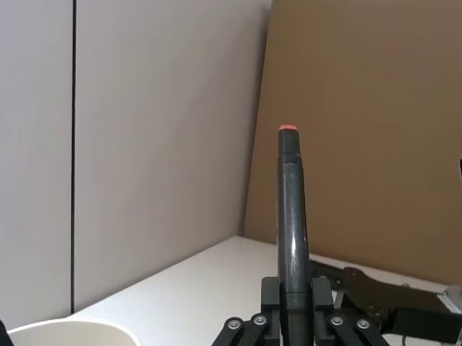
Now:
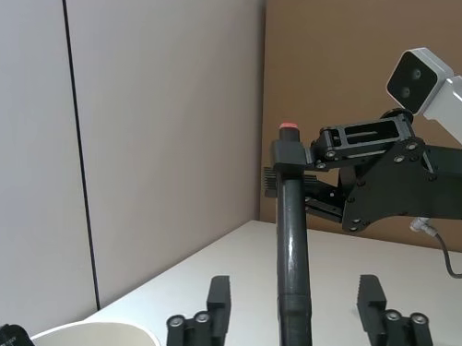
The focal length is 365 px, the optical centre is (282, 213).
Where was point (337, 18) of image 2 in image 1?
[336, 47]
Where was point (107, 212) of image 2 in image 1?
[93, 213]
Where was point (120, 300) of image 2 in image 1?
[98, 303]
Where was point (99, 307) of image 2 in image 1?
[73, 310]
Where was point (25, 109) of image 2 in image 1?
[22, 101]
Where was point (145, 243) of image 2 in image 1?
[127, 248]
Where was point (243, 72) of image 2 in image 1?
[241, 89]
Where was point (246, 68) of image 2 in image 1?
[244, 86]
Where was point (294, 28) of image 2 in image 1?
[293, 52]
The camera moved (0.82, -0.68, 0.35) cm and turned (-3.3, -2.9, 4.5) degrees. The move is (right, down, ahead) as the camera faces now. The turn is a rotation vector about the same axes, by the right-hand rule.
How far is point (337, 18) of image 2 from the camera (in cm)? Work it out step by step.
In image 1: (336, 47)
Lens distortion: small
With the camera's turn undone = (336, 47) rotated by (3.3, 2.9, -4.5) degrees = (342, 15)
Parallax in x = 342 - 337 = 5 px, too small to triangulate
Depth by eye ≈ 67.6 cm
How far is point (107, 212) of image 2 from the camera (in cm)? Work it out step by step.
In image 1: (93, 213)
Lens distortion: small
With the camera's turn undone = (93, 213) rotated by (3.3, 2.9, -4.5) degrees = (115, 206)
Parallax in x = 115 - 107 = 8 px, too small to triangulate
Depth by eye ≈ 45.4 cm
